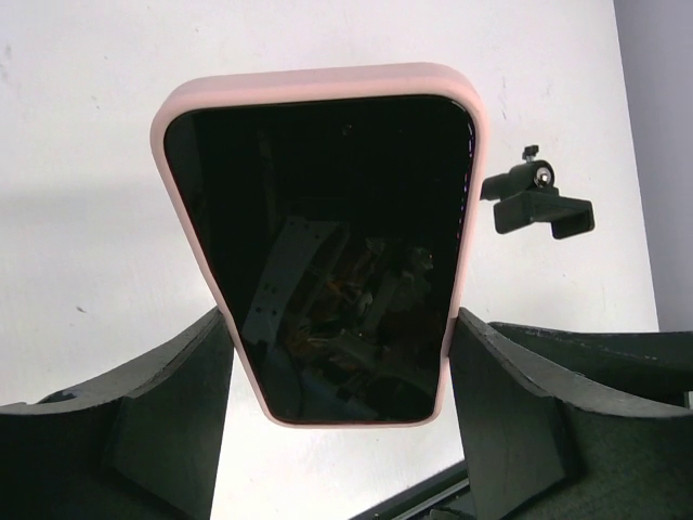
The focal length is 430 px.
In terms of depth, which comes first from the camera: pixel column 102, row 236 or pixel column 193, row 455?
=> Pixel column 193, row 455.
Camera distance of pixel column 592, row 350?
=> About 18.0 centimeters.
Depth reading at pixel column 397, row 131?
=> About 9.0 centimeters.
Can you tell how far pixel column 655, row 41 is from the camera?
=> About 68.0 centimeters.
How far does the camera sit from pixel column 171, row 444?
=> About 8.9 centimeters.
